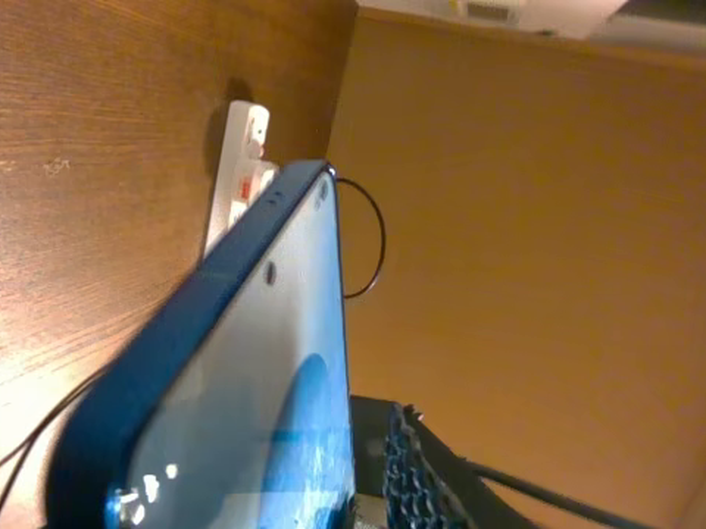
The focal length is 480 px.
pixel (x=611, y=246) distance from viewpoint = 786 mm.
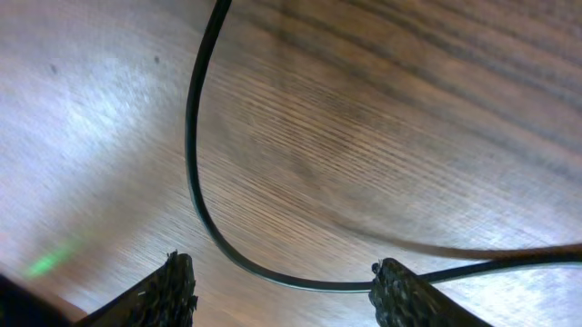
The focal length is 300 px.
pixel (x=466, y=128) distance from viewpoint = 108 mm.
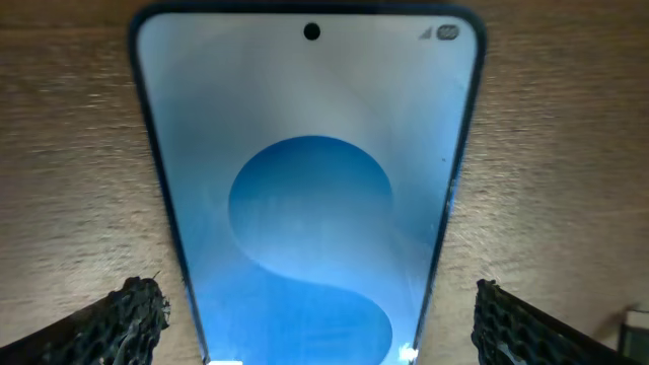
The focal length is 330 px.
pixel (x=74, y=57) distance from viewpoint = 75 mm.
